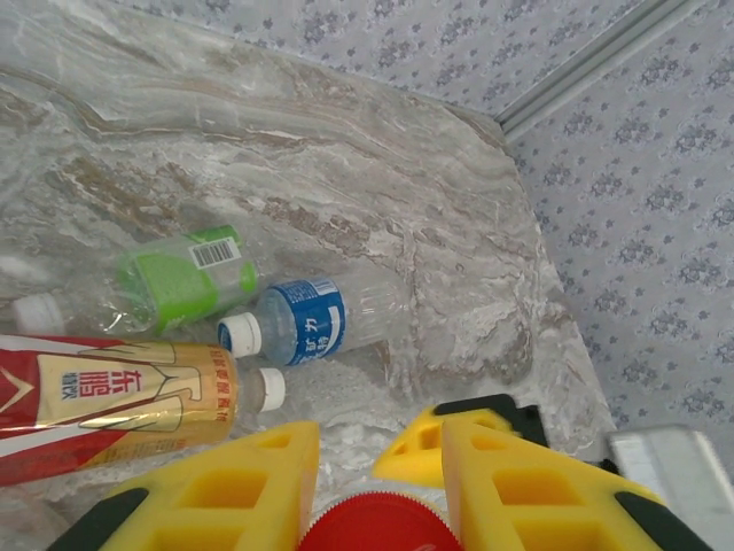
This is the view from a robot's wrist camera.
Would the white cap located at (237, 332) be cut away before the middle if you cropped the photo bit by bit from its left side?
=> yes
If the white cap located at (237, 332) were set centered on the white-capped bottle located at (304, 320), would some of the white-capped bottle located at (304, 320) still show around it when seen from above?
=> yes
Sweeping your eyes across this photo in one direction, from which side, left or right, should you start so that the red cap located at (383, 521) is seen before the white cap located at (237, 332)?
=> right
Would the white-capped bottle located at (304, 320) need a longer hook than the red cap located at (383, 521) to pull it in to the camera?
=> yes
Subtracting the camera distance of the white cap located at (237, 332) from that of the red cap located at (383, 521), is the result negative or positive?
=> negative
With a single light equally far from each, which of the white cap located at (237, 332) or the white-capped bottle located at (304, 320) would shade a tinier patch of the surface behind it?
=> the white cap
